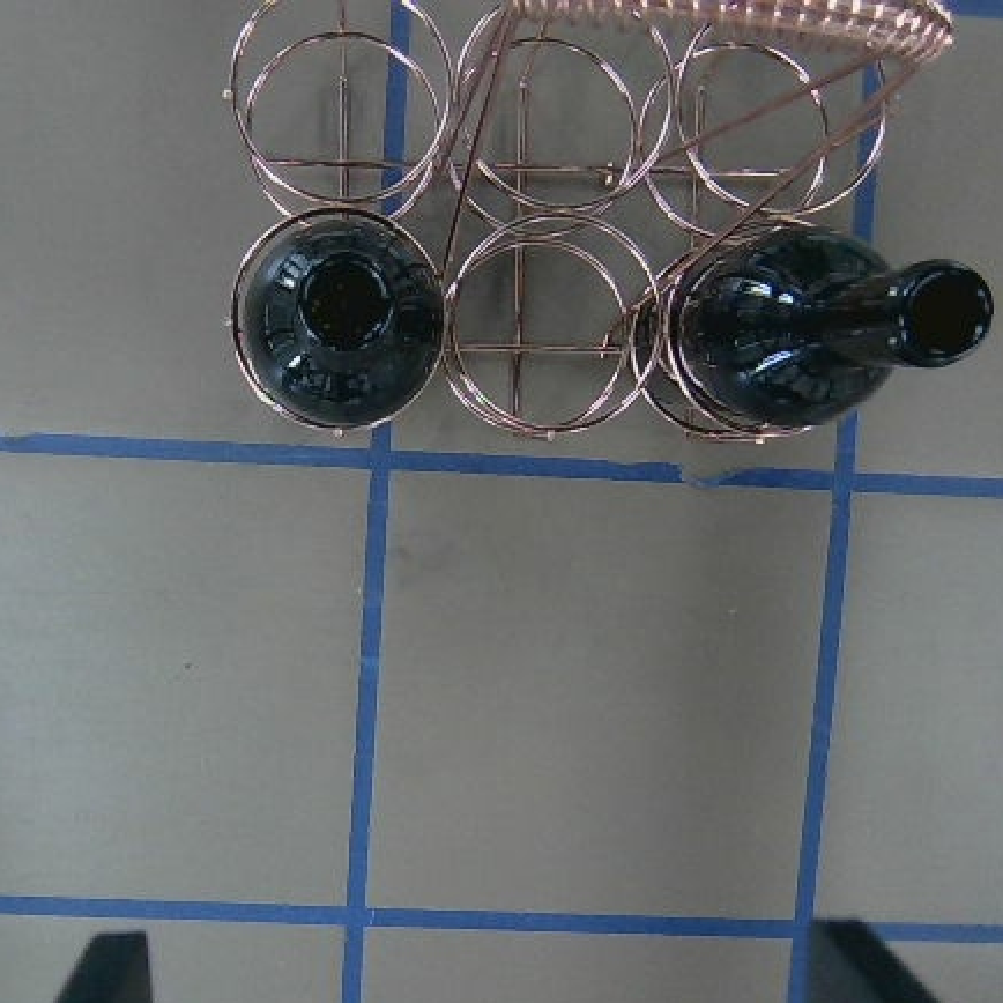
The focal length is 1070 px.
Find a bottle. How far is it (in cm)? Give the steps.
Pixel: (793, 322)
Endpoints: (785, 226), (866, 395)
Size in the image = √((866 − 785)² + (395 − 226)²) = 187 px
Real size ≈ 6.7 cm
Depth = focal length × real size ÷ size in the image = 1070 × 6.7 ÷ 187 = 38.3 cm
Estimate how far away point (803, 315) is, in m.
0.351
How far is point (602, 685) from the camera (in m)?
0.551
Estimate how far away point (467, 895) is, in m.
0.559
